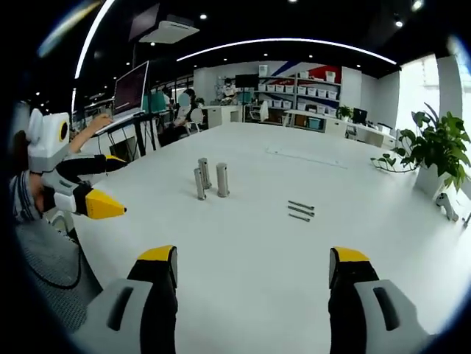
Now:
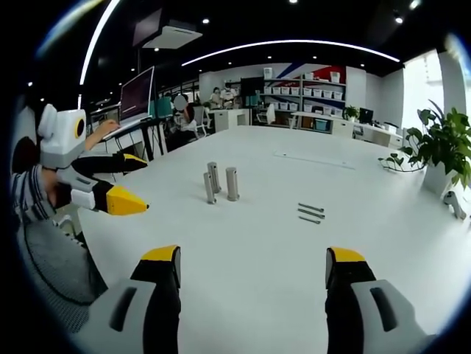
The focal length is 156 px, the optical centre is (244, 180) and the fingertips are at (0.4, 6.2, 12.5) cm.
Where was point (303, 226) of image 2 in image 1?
[293, 224]
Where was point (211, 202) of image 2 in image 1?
[201, 198]
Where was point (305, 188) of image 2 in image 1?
[296, 186]
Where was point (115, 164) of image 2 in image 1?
[97, 164]
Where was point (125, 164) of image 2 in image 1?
[107, 164]
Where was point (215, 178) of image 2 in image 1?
[205, 174]
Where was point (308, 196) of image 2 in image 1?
[299, 194]
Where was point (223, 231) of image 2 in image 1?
[213, 227]
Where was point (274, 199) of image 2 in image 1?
[264, 196]
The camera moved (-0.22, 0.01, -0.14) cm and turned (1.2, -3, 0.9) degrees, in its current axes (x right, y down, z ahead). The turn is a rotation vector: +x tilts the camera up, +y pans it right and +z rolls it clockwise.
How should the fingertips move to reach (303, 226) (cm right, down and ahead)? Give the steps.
In image 1: (293, 224)
Lens distortion: small
With the camera's turn undone = (293, 224) rotated by (-1.2, 3, -0.9) degrees = (303, 228)
Disparity in y = 228 − 226 = 2 px, too small to triangulate
Depth by eye ≈ 23.3 cm
Right of the camera ≈ 9.6 cm
Down from the camera ≈ 7.5 cm
From the fingertips = (right, down, depth) − fingertips = (9.6, 7.5, 23.3) − (0.4, 6.2, 12.5) = (9.2, 1.3, 10.8) cm
If I closed now, would that point be between the fingertips? no
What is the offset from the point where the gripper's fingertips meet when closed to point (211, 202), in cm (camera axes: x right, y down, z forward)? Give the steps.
In image 1: (201, 198)
Lens distortion: small
With the camera's turn undone = (201, 198) rotated by (-1.2, 3, -0.9) degrees = (210, 202)
Disparity in x = 210 − 211 = -1 px, too small to triangulate
Depth by eye ≈ 29.9 cm
Right of the camera ≈ -6.5 cm
Down from the camera ≈ 4.3 cm
From the fingertips = (right, down, depth) − fingertips = (-6.5, 4.3, 29.9) − (0.4, 6.2, 12.5) = (-6.9, -1.9, 17.4) cm
If I closed now, would that point be between the fingertips? no
